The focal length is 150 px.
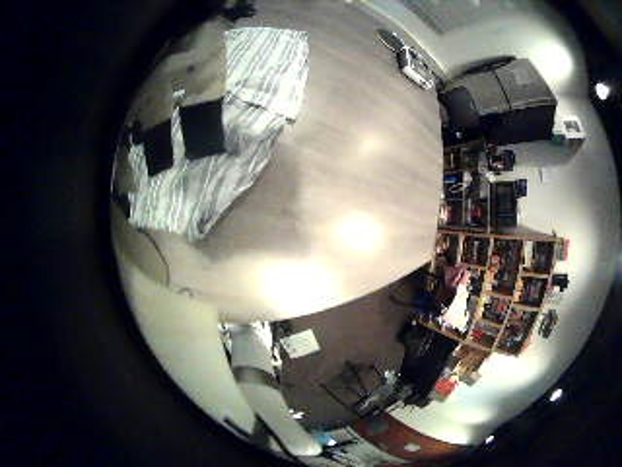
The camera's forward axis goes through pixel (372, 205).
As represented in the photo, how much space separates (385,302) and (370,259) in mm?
1500

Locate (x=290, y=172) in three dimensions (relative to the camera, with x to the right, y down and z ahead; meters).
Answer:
(-0.135, -0.055, 0.217)

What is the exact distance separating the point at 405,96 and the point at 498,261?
1.852 m

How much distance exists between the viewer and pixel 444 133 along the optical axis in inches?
74.12

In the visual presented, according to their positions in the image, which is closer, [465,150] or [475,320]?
[475,320]

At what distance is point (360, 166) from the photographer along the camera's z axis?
0.303 metres

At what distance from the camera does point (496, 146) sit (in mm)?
1494

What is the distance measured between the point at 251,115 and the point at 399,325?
233.1 centimetres

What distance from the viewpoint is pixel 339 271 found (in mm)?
268

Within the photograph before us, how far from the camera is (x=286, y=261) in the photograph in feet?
0.688

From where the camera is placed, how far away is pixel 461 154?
6.089 feet

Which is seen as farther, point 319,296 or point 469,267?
point 469,267

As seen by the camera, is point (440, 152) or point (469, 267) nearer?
point (440, 152)

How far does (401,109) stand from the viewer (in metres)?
0.396

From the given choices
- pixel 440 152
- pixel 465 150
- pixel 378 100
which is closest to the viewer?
pixel 378 100

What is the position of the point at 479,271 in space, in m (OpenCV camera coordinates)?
(1.317, 0.816, 1.461)

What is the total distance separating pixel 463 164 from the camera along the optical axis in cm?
181.6

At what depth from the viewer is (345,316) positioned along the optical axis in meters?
1.142

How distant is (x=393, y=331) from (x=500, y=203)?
2.133 meters

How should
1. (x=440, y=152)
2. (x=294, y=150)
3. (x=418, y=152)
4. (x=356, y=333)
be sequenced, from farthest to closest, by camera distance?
(x=356, y=333)
(x=440, y=152)
(x=418, y=152)
(x=294, y=150)

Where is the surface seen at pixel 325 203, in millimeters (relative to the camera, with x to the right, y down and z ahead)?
(-85, -4, 256)

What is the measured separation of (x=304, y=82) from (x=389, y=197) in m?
0.318

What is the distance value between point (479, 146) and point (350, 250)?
2.327 meters
